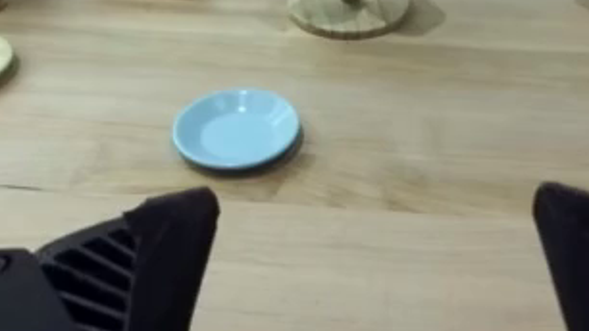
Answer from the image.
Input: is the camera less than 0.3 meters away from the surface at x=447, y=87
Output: No
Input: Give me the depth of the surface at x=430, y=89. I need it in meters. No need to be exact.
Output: 0.48 meters
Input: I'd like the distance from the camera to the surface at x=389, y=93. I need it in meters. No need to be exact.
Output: 0.48 meters
